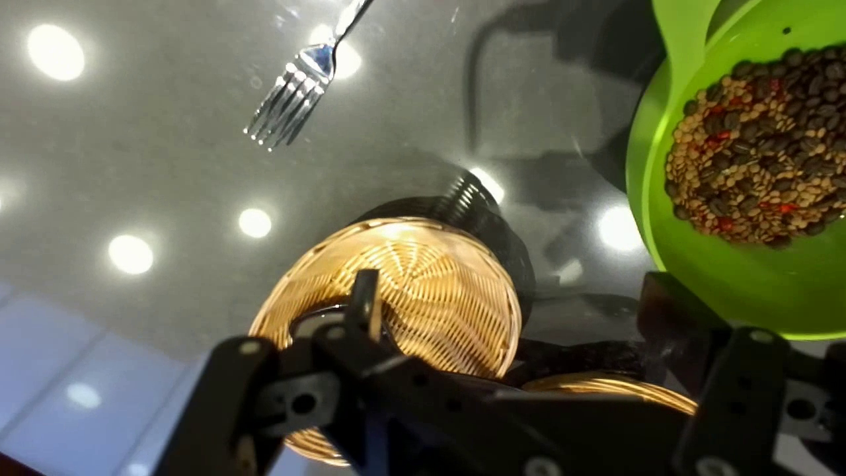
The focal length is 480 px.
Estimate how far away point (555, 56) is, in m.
0.282
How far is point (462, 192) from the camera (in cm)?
32.6
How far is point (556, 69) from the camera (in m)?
0.285
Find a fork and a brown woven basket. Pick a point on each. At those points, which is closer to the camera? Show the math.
Fork: pixel (301, 86), depth ~ 29.8 cm
Brown woven basket: pixel (451, 308), depth ~ 36.0 cm
Compare the depths: 29.8 < 36.0
Closer: fork
